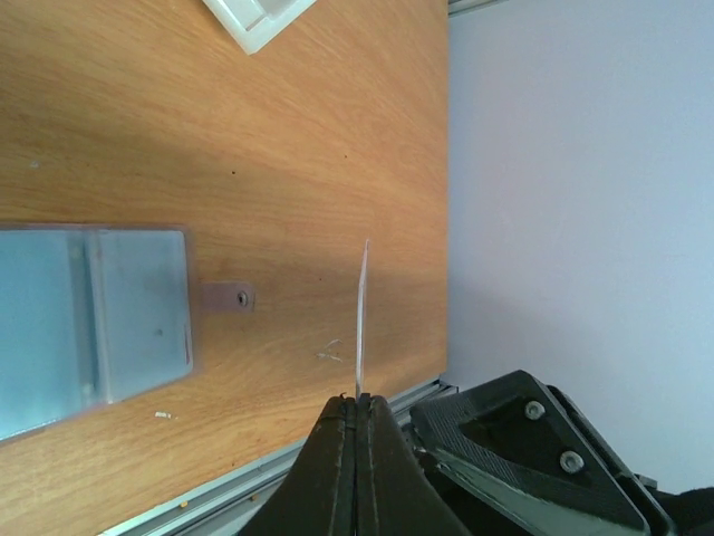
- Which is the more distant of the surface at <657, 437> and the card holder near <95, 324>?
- the surface at <657, 437>
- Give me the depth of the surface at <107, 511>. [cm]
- 24.8 cm
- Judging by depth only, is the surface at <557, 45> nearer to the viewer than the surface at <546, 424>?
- no
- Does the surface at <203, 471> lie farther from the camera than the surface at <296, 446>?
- no
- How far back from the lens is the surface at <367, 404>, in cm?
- 8.8 cm
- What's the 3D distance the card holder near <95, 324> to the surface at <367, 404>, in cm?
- 20.5 cm
